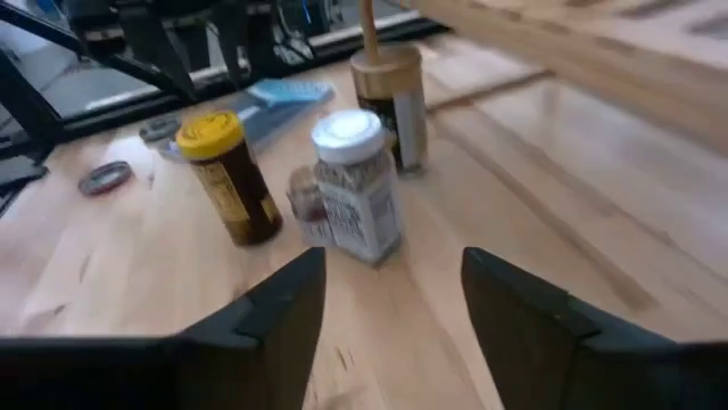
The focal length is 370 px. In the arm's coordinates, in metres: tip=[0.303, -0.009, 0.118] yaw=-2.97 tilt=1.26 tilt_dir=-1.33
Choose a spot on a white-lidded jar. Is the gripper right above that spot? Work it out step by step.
White-lidded jar: at (355, 199)
Where the gripper would land: below the picture
Offset right in the picture ~ -0.029 m
Offset up in the picture ~ 0.116 m
Picture right, in the arm's axes = (cos(yaw), sin(yaw)) = (cos(-2.97), sin(-2.97)) = (-0.985, -0.171)
Picture up, in the arm's axes = (-sin(yaw), cos(yaw)) = (0.171, -0.985)
Move = offset right * picture right + offset up * picture up = -0.029 * (-0.985, -0.171) + 0.116 * (0.171, -0.985) = (0.048, -0.109) m
Target = tip + move = (0.303, -0.009) + (0.048, -0.109) = (0.351, -0.118) m
Length of the move = sqrt(0.048**2 + (-0.109)**2) = 0.119 m
Lined up (within 0.02 m)? 0.119 >= 0.02, so no
